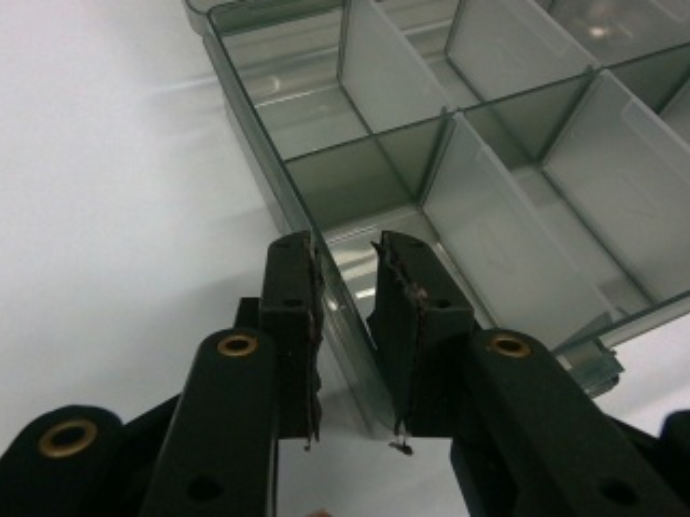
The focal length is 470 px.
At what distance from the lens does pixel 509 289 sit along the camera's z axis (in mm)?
128

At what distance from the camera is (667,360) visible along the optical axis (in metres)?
0.14

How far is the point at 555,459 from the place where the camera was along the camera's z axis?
0.05 metres

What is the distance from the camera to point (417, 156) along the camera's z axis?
13.4cm

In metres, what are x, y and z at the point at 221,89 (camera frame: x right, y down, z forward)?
(-0.049, -0.066, 0.180)

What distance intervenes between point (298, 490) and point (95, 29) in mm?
199

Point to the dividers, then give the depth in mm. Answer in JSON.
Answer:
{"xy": [479, 205], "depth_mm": 129}

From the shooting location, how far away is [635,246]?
5.80 inches

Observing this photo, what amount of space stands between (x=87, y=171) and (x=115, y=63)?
0.185ft

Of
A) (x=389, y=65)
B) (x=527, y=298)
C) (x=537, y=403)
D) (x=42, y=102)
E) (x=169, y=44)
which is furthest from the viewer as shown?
(x=169, y=44)

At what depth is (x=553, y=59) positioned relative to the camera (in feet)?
0.50

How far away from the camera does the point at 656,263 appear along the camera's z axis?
5.61 inches

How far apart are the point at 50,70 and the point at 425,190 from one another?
15.6cm

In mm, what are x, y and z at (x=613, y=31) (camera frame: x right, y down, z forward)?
(99, -84, 182)

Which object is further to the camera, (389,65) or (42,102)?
(42,102)

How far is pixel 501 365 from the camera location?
0.07 metres

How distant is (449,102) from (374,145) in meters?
0.02

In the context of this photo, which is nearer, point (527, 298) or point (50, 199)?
point (527, 298)
